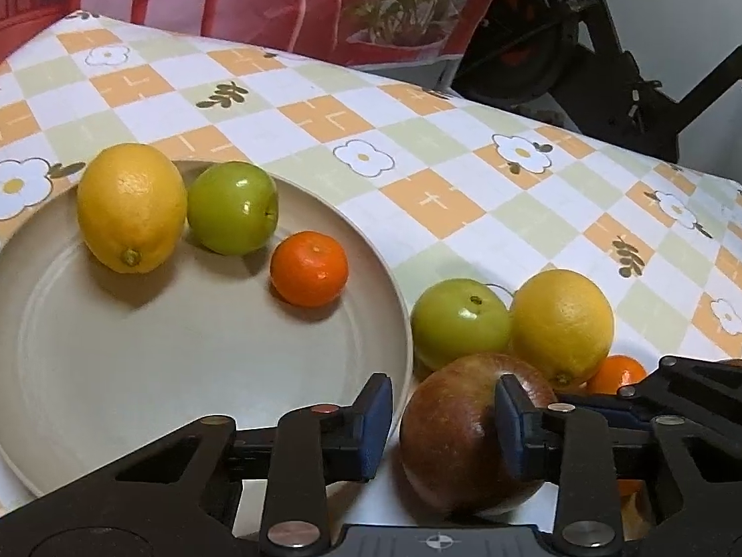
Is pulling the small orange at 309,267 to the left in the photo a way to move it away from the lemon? No
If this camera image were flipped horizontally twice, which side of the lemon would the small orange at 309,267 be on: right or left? Right
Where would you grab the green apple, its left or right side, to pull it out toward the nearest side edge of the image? Left
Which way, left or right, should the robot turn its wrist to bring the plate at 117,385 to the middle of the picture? Left
